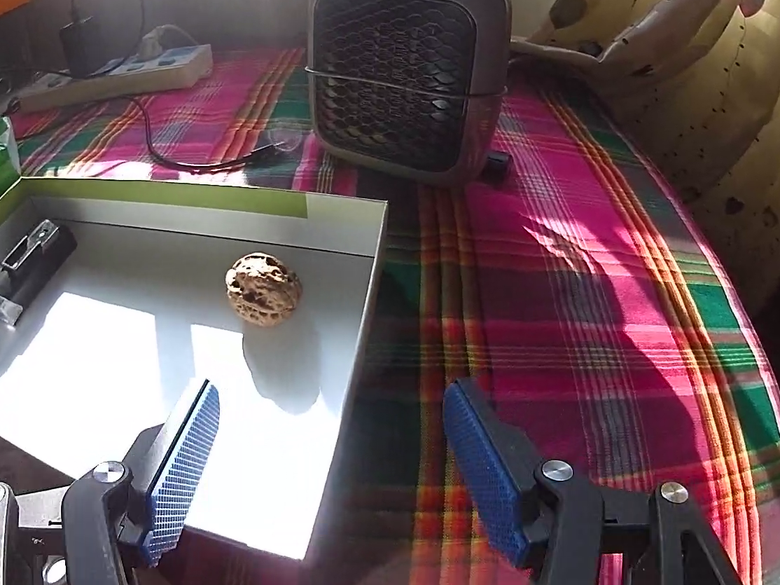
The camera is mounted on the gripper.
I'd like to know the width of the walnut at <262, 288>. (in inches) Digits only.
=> 1.3
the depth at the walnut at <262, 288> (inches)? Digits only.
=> 6.7
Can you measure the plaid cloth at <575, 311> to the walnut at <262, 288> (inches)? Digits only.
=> 5.9
